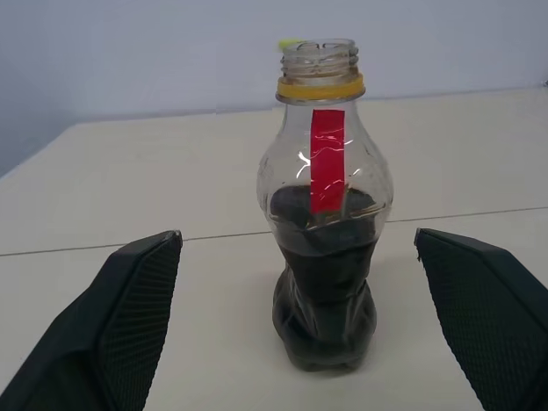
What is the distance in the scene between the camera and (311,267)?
13.9 cm

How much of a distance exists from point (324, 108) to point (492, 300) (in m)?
0.081

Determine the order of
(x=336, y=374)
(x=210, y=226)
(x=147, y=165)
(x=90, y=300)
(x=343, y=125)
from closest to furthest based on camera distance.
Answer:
1. (x=90, y=300)
2. (x=343, y=125)
3. (x=336, y=374)
4. (x=210, y=226)
5. (x=147, y=165)

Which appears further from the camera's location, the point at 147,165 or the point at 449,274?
the point at 147,165

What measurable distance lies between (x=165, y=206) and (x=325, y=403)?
0.233 meters

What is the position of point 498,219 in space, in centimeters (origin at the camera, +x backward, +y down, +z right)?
(-27.6, 1.1, 18.0)

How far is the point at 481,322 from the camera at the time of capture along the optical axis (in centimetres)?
7.3

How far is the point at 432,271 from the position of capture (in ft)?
0.308

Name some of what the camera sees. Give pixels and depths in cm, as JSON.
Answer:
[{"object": "bottle", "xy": [325, 217], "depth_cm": 13.0}, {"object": "dark drink", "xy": [324, 287], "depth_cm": 14.5}]

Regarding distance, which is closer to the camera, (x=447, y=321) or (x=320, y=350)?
(x=447, y=321)

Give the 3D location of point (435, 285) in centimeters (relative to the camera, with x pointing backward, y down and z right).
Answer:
(-9.2, 2.2, 4.3)

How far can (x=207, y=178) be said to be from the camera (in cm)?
37.7

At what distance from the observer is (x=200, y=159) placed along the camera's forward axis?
42.5 centimetres

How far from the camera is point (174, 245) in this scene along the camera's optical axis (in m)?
0.095

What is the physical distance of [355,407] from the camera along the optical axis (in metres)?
0.156

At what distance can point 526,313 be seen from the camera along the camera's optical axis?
0.061 metres

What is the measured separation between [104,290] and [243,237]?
212mm

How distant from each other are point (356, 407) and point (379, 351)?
34 mm
